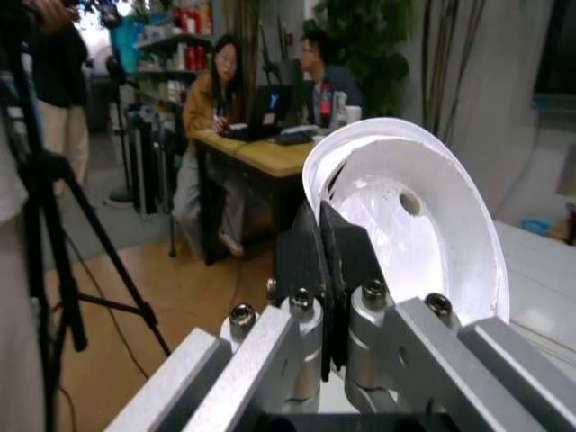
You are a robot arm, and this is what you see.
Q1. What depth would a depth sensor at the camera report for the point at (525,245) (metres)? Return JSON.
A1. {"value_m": 0.65}

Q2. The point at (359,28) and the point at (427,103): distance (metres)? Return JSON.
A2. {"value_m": 0.71}

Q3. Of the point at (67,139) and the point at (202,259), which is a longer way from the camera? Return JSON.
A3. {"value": "point at (67,139)"}

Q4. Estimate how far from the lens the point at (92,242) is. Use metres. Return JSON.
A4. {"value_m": 2.32}

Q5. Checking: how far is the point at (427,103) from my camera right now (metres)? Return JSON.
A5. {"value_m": 2.10}

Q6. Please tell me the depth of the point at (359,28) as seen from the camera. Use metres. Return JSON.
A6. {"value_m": 2.34}

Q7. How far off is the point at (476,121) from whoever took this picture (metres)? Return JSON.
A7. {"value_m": 2.14}

